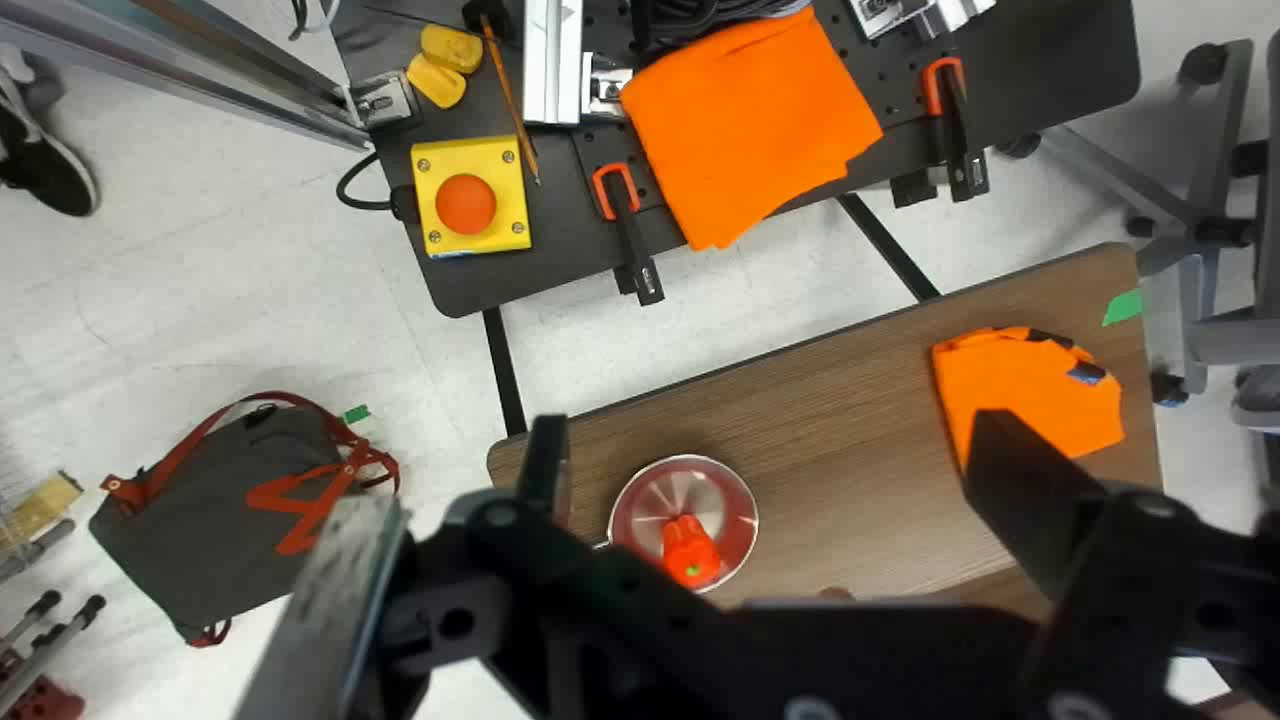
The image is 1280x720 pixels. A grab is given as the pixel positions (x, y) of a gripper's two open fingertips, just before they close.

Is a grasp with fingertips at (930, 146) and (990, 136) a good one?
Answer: Yes

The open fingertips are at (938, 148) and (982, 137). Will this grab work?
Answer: Yes

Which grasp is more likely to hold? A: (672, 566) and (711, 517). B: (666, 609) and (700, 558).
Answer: A

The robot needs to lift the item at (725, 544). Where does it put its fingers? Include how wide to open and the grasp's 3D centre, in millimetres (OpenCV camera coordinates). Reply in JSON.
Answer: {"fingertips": [[665, 570], [706, 508]], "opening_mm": 72, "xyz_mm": [41, 165, 684]}

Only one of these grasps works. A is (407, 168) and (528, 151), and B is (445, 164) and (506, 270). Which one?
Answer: A

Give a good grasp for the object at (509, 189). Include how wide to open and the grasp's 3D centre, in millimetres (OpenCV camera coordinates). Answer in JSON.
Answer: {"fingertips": [[412, 200], [533, 189]], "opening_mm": 90, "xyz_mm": [-126, -126, 550]}

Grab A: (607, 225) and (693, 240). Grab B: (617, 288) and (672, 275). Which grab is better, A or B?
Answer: B

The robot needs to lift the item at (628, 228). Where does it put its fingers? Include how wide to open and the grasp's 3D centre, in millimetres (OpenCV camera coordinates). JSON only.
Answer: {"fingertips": [[605, 246], [651, 228]], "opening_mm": 40, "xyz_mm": [-10, -101, 591]}

